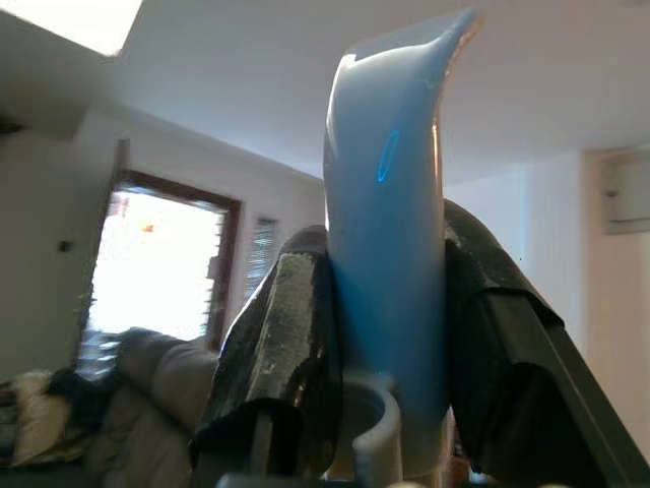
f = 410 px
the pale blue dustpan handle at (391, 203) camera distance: 6.4 cm
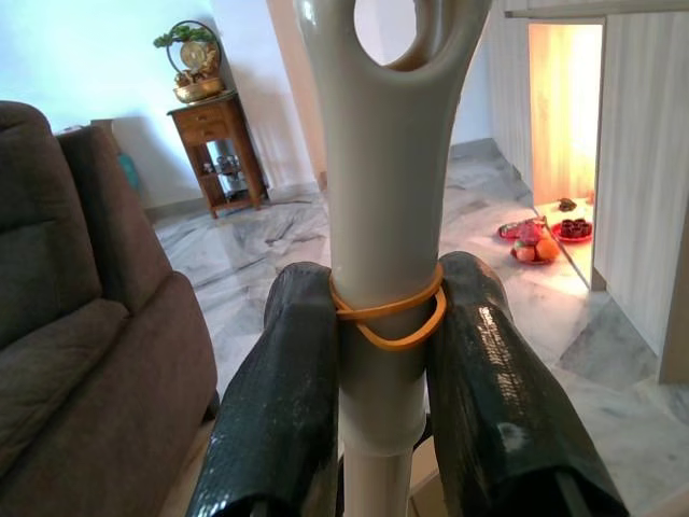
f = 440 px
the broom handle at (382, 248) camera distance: 7.2 cm
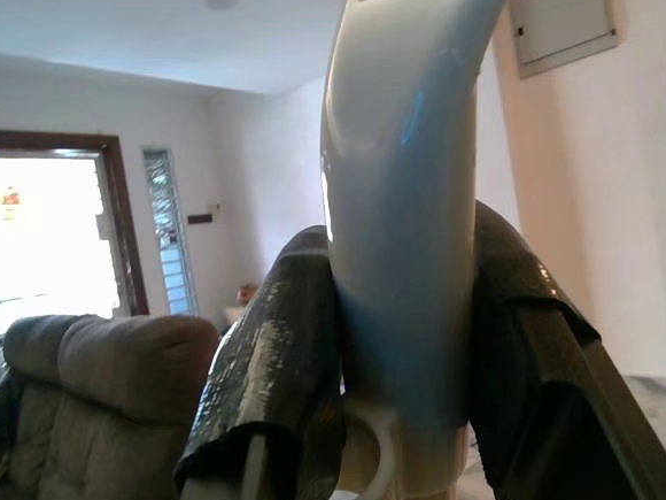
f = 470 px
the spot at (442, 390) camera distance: 6.9 cm
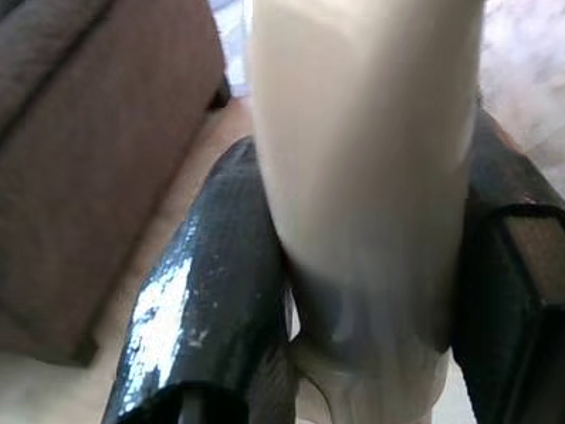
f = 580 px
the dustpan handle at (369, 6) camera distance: 9.0 cm
